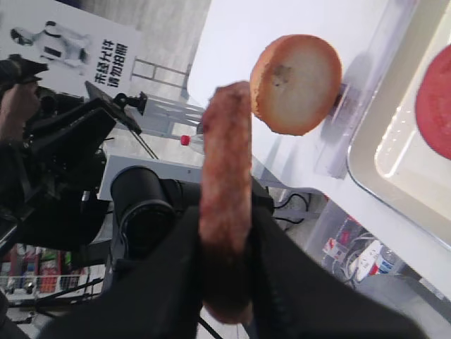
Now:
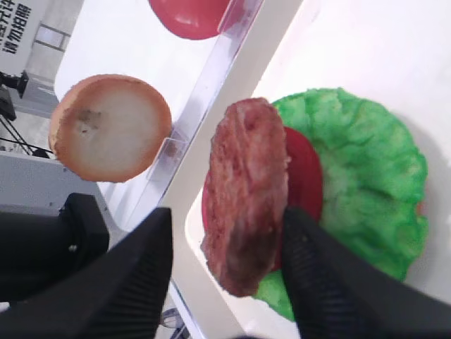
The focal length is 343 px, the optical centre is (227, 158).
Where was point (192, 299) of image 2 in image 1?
[405, 213]
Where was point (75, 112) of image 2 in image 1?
[272, 67]
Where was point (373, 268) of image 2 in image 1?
on the gripper
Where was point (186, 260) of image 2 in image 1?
[383, 189]
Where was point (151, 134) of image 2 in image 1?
[325, 88]
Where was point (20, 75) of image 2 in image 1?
[138, 96]
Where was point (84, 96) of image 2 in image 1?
[279, 53]
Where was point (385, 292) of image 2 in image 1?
on the gripper
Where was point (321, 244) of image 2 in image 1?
on the gripper
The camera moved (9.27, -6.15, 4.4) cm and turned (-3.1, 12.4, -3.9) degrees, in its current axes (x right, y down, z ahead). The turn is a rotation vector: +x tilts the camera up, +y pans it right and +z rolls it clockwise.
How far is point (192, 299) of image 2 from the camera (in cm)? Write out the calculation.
Match in image 1: (405, 213)
Lens distortion: small
With the camera's turn undone = (405, 213) rotated by (3.1, -12.4, 3.9) degrees = (315, 199)
Parallax in x = 315 - 192 = 123 px
Pixels from centre = 315 - 227 = 88 px
Depth = (focal length * move right - pixels from centre * move ahead) / parallax = (343 * 9.27 - 88 * 4.4) / 123 = (3179.61 - 387.2) / 123 = 2792.41 / 123 = 22.7 cm
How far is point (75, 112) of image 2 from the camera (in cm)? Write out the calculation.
Match in image 1: (272, 67)
Lens distortion: small
With the camera's turn undone = (272, 67) rotated by (3.1, -12.4, 3.9) degrees = (204, 48)
Parallax in x = 204 - 75 = 129 px
Pixels from centre = 204 - 227 = -23 px
Depth = (focal length * move right - pixels from centre * move ahead) / parallax = (343 * 9.27 - (-23) * 4.4) / 129 = (3179.61 - (-101.2)) / 129 = 3280.81 / 129 = 25.4 cm
